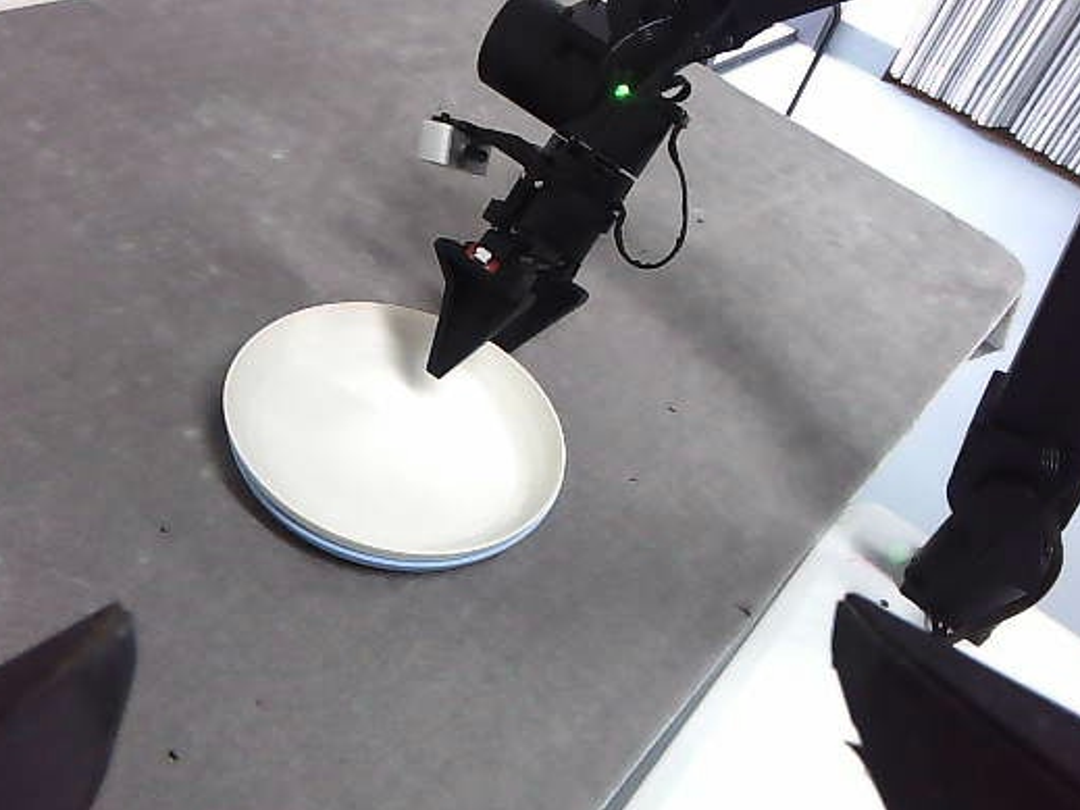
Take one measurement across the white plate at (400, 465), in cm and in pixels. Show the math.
True span ≈ 20.2 cm
Edges: (225, 382), (558, 489)
Span in pixels = sqrt((558 - 225)^2 + (489 - 382)^2) = 350 px
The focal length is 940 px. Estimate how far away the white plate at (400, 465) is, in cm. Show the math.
Depth = focal length * true span / span in pixels = 940 * 20.2 / 350 = 54.3 cm
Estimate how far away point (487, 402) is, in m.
0.61
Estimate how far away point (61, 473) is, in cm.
50.8
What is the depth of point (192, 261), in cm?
65.4
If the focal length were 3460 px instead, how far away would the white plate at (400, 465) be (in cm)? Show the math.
Depth = focal length * true span / span in pixels = 3460 * 20.2 / 350 = 199.7 cm
